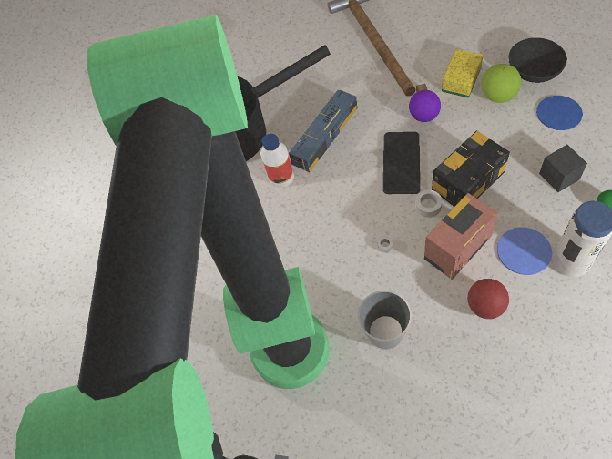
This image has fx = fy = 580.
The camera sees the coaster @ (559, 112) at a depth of 1139 millimetres.
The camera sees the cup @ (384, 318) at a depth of 977 millimetres.
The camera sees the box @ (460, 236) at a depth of 945 millimetres.
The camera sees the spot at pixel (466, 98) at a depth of 1194 millimetres.
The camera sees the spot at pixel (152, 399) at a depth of 399 millimetres.
